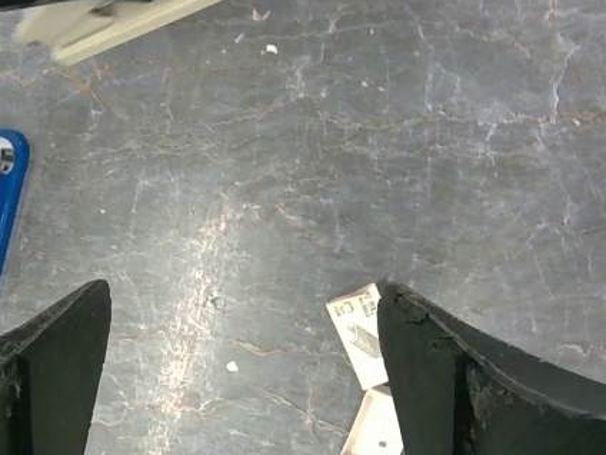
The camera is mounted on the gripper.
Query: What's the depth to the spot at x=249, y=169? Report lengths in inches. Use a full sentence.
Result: From where the picture was taken, the spot at x=249, y=169 is about 14.0 in away.
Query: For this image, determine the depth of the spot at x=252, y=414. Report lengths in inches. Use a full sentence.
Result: Seen from the camera, the spot at x=252, y=414 lies at a depth of 13.7 in.
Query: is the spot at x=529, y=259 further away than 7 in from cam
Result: Yes
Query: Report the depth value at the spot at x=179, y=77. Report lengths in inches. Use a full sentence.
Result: The distance from the camera to the spot at x=179, y=77 is 14.5 in.
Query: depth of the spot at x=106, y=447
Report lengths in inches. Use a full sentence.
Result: The distance from the camera to the spot at x=106, y=447 comes out to 14.3 in.
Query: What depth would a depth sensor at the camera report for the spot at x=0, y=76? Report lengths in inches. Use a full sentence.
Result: The depth of the spot at x=0, y=76 is 15.4 in.
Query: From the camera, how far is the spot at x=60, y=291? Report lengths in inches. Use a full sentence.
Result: From the lens, the spot at x=60, y=291 is about 14.7 in away.
